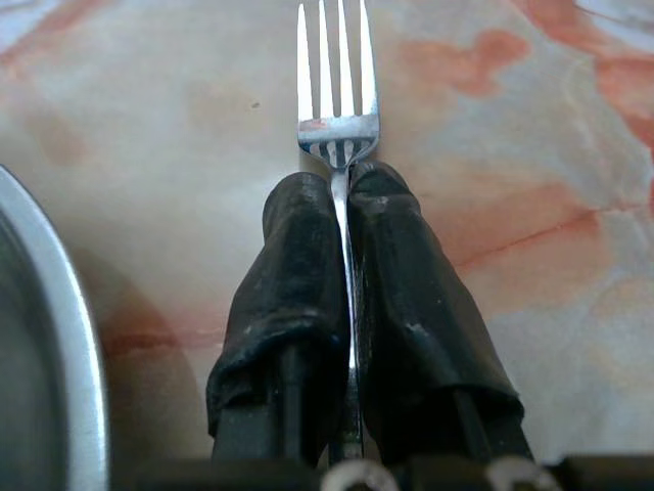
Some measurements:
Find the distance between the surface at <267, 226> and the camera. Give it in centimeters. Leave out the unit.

10.0

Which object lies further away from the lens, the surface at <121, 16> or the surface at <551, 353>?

surface at <121, 16>

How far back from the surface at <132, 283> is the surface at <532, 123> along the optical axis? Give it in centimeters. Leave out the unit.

3.2

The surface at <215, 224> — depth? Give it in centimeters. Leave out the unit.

11.4

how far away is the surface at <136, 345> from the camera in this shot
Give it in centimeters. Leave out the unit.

9.7

